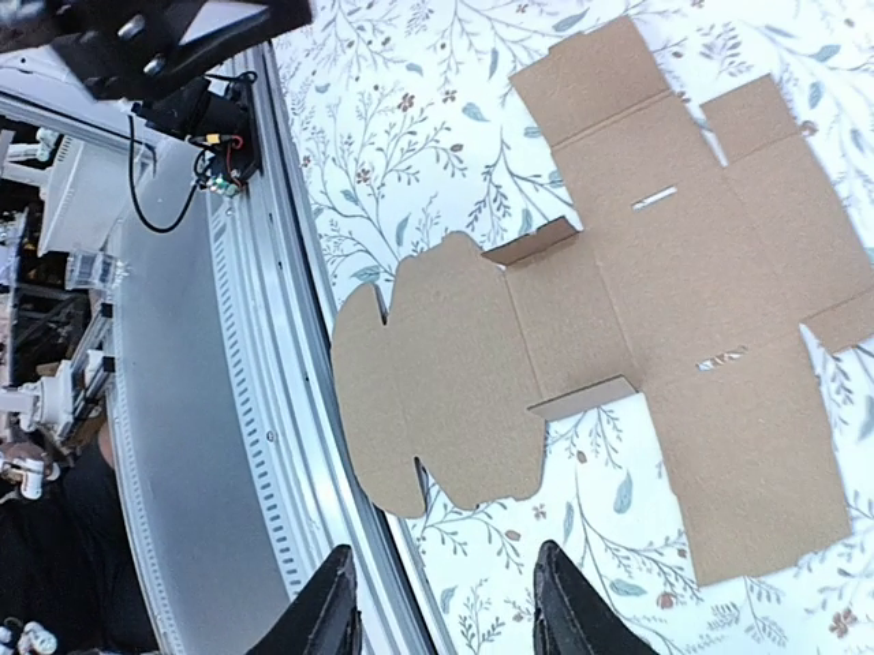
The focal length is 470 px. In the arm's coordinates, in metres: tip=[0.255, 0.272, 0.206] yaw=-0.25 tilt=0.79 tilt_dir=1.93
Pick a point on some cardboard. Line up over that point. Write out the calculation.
Cardboard: at (687, 285)
Going straight down, the gripper lands at: (605, 461)
Offset right in the picture ≈ 0.057 m
Offset up in the picture ≈ 0.099 m
Picture right, in the arm's axes = (cos(yaw), sin(yaw)) = (cos(-0.25), sin(-0.25)) = (0.969, -0.247)
Picture up, in the arm's axes = (-sin(yaw), cos(yaw)) = (0.247, 0.969)
Move = offset right × picture right + offset up × picture up = 0.057 × (0.969, -0.247) + 0.099 × (0.247, 0.969) = (0.080, 0.082) m
Goal = tip + move = (0.255, 0.272) + (0.080, 0.082) = (0.335, 0.354) m
Distance to move = √(0.080² + 0.082²) = 0.115 m
Lined up before moving (within 0.02 m)? 0.115 ≥ 0.02, so no
